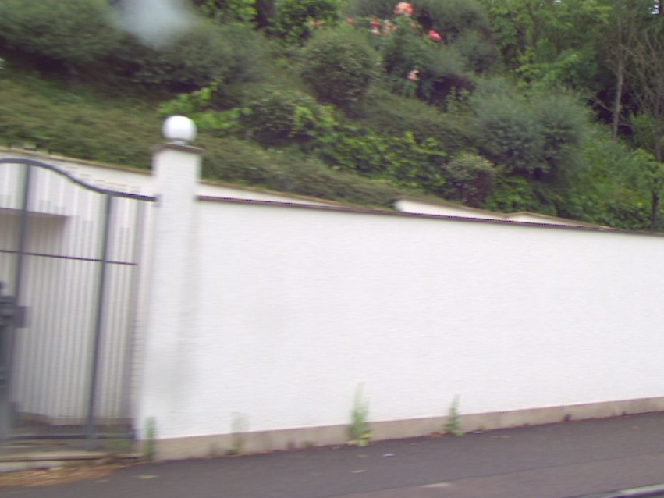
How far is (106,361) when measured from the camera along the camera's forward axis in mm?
8404

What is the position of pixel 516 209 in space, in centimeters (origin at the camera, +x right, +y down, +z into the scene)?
(263, -53, 1074)

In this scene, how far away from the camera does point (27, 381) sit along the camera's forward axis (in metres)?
8.36

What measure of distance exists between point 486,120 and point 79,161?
749 cm

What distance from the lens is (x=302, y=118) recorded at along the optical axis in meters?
11.5

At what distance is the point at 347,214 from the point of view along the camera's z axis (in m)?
7.92

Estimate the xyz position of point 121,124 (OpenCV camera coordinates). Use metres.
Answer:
(-2.36, -1.34, 8.93)

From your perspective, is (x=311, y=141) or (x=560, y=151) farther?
(x=560, y=151)

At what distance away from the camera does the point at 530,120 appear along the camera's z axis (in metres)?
13.1

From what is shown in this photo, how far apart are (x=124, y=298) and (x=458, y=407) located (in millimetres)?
3793

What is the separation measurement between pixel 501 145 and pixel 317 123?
12.4 ft

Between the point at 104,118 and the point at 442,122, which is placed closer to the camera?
the point at 104,118

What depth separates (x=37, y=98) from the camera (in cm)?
901

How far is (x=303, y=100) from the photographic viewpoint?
1138 cm

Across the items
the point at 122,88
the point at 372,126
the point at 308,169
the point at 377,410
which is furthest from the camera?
the point at 372,126

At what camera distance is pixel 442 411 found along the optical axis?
8334mm

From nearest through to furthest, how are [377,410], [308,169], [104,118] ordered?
[377,410], [104,118], [308,169]

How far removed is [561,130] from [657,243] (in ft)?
11.7

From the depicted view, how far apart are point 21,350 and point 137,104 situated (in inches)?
157

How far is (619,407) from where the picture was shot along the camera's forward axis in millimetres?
9571

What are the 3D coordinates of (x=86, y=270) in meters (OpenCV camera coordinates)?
(-2.58, 0.22, 8.35)

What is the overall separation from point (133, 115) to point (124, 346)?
260 cm

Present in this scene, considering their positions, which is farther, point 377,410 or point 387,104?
point 387,104
